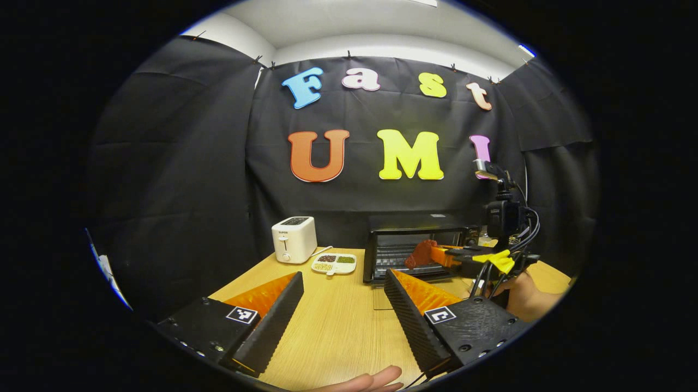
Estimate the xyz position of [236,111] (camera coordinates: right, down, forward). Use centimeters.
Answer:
(-57.9, -51.9, 67.1)

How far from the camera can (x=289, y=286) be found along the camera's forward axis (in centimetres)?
11.1

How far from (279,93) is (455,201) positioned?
122.1 centimetres

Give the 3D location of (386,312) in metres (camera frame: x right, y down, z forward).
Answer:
(0.094, 0.307, 0.324)

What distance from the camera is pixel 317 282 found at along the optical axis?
1.557 ft

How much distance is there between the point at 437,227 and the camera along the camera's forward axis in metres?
0.422

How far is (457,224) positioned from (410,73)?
3.560ft

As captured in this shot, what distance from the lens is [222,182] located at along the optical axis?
0.656 meters

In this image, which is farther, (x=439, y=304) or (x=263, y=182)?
(x=263, y=182)

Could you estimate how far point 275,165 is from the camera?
841mm

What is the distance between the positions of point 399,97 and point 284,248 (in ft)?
3.467

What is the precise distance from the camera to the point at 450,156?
805mm

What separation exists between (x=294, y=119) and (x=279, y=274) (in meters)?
0.852

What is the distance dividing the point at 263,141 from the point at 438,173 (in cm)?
95.1

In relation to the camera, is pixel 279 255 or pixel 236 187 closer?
pixel 279 255

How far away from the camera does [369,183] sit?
83.7cm

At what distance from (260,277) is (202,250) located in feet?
1.169

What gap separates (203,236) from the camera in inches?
21.66

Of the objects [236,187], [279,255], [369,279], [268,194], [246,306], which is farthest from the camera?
[268,194]

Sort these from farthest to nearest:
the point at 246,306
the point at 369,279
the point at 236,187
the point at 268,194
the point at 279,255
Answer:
the point at 268,194 > the point at 236,187 > the point at 279,255 > the point at 369,279 > the point at 246,306

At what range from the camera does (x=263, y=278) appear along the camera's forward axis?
1.524 ft

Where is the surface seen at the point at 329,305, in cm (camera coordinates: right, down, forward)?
(-4.4, 30.6, 36.0)

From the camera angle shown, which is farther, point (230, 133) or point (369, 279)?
point (230, 133)
